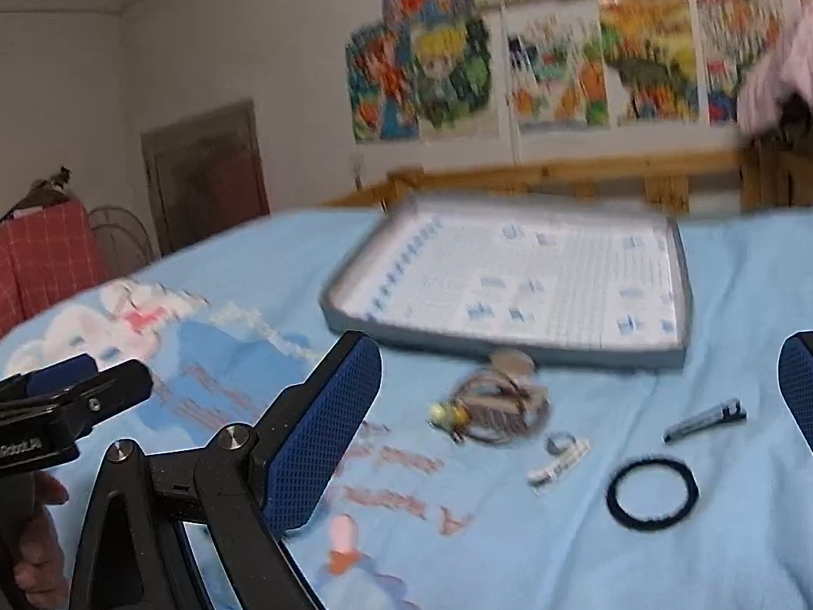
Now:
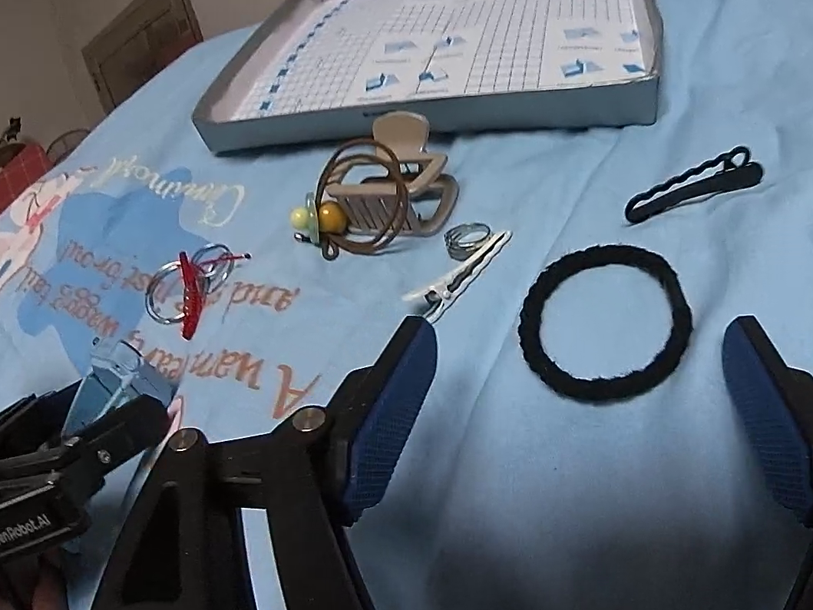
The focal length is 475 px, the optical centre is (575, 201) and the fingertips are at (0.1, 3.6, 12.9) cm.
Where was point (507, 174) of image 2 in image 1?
[582, 403]
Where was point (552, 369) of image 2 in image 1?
[623, 514]
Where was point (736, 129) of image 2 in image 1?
[735, 384]
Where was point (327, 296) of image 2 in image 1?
[464, 467]
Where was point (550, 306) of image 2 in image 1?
[620, 484]
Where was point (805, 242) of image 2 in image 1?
[765, 457]
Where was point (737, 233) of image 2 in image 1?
[727, 451]
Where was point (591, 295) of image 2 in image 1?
[643, 479]
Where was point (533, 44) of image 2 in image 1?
[596, 298]
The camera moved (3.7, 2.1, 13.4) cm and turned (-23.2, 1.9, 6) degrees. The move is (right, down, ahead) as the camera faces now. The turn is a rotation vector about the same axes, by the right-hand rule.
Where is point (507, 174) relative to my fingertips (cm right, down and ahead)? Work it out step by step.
In image 1: (582, 403)
Lens distortion: small
Corrected for the turn = (582, 403) rotated by (23.2, -1.9, -6) degrees = (576, 199)
Shift in x = 576 - 507 = 69 px
Pixels from centre = 576 - 575 = 1 px
Depth = (focal length · move right - pixels from centre · move ahead) / shift = (475 · 3.7 - 1 · 13.4) / 69 = (1757.5 - 13.4) / 69 = 1744.1 / 69 = 25.3 cm
Right of the camera = (x - centre x) · depth / focal length = (507 - 575) · 25.3 / 475 = -3.6 cm
Down from the camera = (y - centre y) · depth / focal length = (174 - 201) · 25.3 / 475 = -1.4 cm
From the fingertips = (right, down, depth) - fingertips = (-3.6, -1.4, 25.3) - (0.1, 3.6, 12.9) = (-3.7, -5.0, 12.4) cm
If I closed now, would that point be between the fingertips? no
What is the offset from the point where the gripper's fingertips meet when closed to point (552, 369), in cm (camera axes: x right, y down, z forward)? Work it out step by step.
In image 1: (623, 514)
Lens distortion: too large to triangulate
Estimated depth ≈ 13.2 cm
Right of the camera ≈ -0.7 cm
Down from the camera ≈ 4.9 cm
From the fingertips = (right, down, depth) - fingertips = (-0.7, 4.9, 13.2) - (0.1, 3.6, 12.9) = (-0.8, 1.3, 0.3) cm
If I closed now, would that point be between the fingertips? maybe
